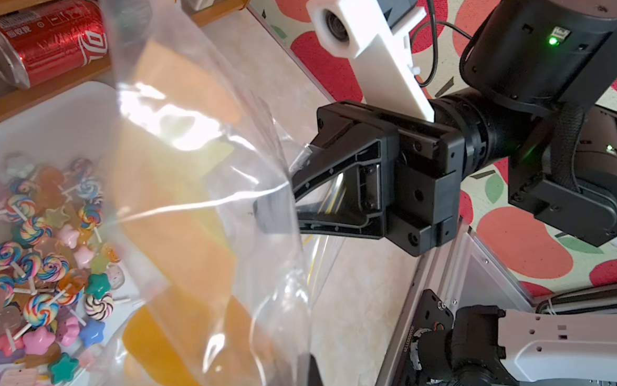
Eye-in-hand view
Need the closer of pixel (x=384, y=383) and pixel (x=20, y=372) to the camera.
The nearer one is pixel (x=20, y=372).
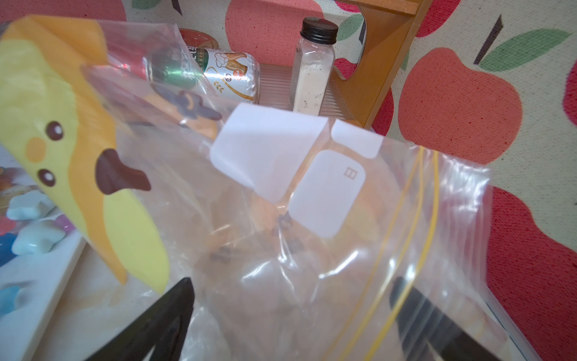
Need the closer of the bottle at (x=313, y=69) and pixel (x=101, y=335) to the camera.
The nearer one is pixel (x=101, y=335).
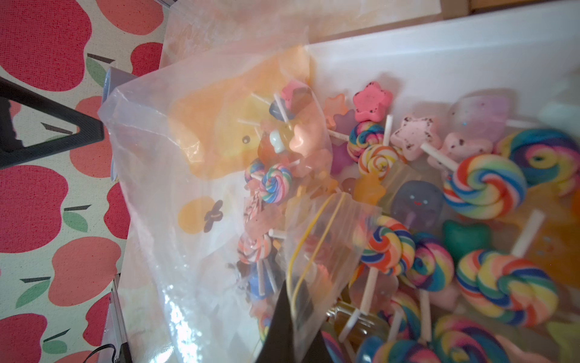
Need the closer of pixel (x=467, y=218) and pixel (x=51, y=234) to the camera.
The nearer one is pixel (x=467, y=218).
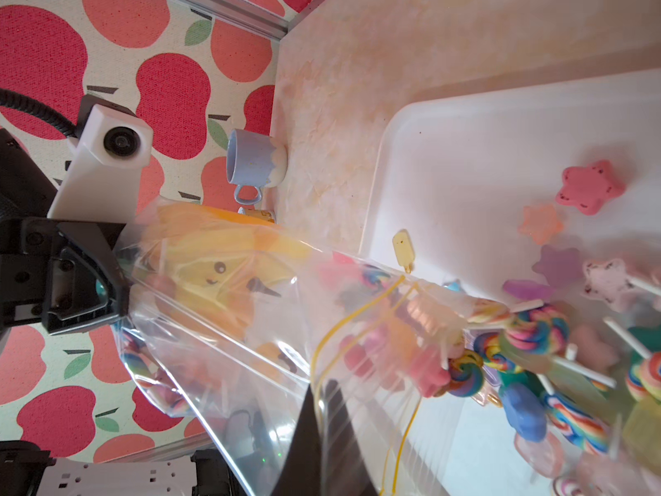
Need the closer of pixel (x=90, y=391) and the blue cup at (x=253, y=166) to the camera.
The nearer one is the blue cup at (x=253, y=166).
